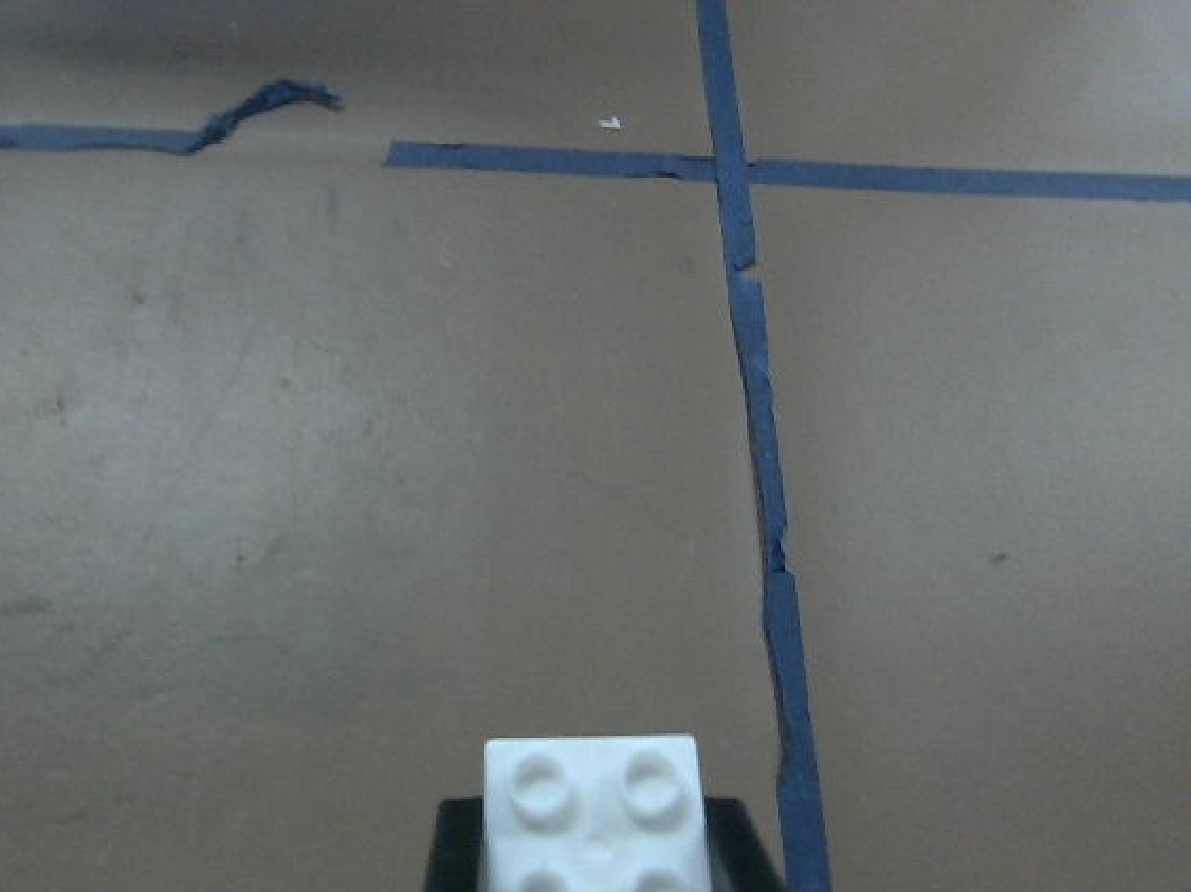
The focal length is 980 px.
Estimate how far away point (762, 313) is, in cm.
27.8
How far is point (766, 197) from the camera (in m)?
0.297
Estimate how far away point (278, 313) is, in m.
0.270
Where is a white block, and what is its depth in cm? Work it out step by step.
Location: (595, 876)
Opposite edges: (485, 861), (705, 857)
Apparent span = √((705 − 485)² + (861 − 857)²) = 220 px
Actual span ≈ 3.1 cm
Depth = focal length × actual span ÷ apparent span = 980 × 3.1 ÷ 220 = 13.8 cm
